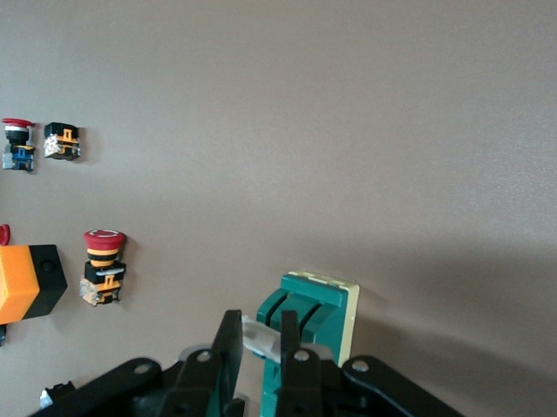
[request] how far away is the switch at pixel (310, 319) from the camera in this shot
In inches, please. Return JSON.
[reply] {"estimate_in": 7}
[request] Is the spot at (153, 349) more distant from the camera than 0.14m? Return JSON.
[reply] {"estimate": true}
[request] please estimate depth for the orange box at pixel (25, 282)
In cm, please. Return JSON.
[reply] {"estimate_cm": 42}
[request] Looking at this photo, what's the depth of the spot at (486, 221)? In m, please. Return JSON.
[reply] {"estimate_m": 0.18}
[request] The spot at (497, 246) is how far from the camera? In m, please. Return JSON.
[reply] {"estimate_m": 0.17}
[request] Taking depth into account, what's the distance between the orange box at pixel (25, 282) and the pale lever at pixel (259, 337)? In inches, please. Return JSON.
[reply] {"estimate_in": 15}
